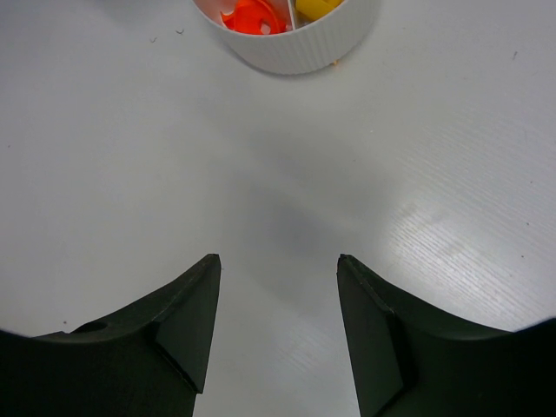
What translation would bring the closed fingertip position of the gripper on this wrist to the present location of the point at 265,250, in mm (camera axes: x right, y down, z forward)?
(-15, 14, 175)

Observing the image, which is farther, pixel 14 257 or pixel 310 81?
pixel 14 257

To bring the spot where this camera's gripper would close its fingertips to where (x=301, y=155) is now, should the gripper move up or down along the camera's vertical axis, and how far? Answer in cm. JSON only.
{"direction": "up", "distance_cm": 7.4}

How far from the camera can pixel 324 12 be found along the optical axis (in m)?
0.23

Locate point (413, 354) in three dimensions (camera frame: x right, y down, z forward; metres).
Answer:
(0.025, 0.027, 0.065)

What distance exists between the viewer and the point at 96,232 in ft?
1.21

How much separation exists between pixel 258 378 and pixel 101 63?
367 millimetres

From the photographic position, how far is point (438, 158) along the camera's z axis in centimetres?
28.6

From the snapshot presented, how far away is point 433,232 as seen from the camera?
11.32 inches

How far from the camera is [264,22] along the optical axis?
0.836 ft

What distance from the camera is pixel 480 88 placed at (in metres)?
0.28

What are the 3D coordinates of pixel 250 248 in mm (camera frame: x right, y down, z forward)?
(-32, 34, 327)

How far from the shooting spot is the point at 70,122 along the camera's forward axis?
37.8 centimetres

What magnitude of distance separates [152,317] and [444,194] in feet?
0.87

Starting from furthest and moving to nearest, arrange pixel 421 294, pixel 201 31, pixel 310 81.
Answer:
1. pixel 201 31
2. pixel 310 81
3. pixel 421 294

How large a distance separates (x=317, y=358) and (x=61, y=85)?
0.40 metres

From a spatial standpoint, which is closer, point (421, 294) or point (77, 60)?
point (421, 294)

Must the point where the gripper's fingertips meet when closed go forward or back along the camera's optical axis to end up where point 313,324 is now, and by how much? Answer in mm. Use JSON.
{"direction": "forward", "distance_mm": 164}

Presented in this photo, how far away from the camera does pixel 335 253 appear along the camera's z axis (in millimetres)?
307

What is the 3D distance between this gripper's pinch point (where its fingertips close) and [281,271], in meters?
0.17

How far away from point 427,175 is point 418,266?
0.256 feet

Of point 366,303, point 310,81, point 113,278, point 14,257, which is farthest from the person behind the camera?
point 14,257

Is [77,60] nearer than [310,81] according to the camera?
No

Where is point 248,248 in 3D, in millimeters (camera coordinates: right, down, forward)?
(-34, 34, 327)

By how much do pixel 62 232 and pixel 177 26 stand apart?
25.7 centimetres

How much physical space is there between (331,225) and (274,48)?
0.15 m

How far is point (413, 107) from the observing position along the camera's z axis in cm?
29.1
